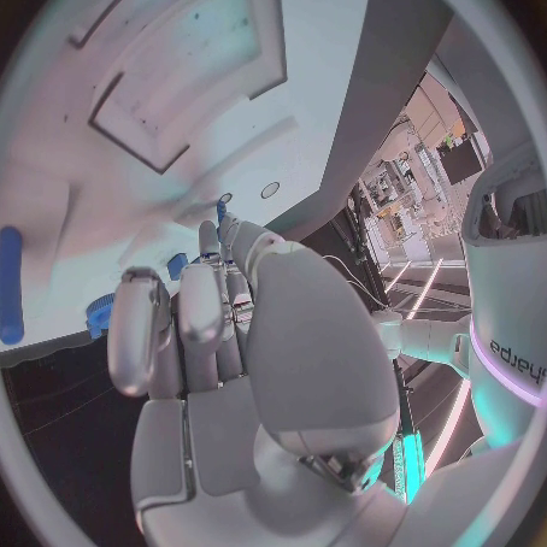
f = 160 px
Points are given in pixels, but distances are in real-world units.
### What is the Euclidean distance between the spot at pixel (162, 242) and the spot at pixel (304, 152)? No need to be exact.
about 153 mm

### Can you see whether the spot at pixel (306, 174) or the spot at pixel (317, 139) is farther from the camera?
the spot at pixel (306, 174)

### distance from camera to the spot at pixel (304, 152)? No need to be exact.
about 143 mm

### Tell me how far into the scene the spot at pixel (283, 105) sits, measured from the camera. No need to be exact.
about 83 mm

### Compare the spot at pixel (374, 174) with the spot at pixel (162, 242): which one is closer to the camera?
the spot at pixel (162, 242)

